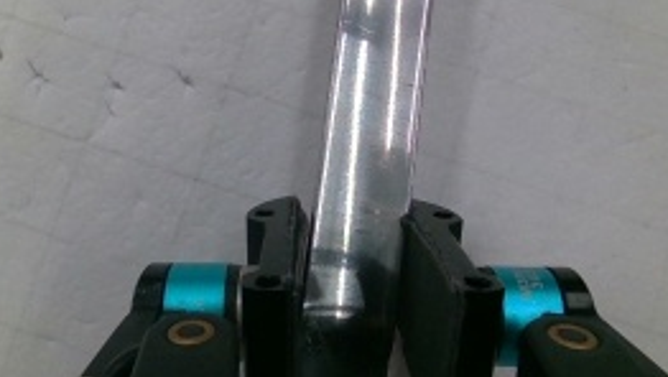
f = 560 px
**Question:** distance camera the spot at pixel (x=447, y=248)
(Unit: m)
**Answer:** It's 0.078 m away.

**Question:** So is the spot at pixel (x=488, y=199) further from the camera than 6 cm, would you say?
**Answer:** yep

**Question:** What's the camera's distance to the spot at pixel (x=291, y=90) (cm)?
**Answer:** It's roughly 11.4 cm from the lens.

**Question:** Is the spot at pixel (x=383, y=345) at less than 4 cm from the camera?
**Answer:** nope

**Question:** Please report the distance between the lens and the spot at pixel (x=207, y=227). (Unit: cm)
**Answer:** Approximately 10.9 cm.

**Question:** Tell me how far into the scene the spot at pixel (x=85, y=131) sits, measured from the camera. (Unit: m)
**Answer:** 0.109 m, roughly.

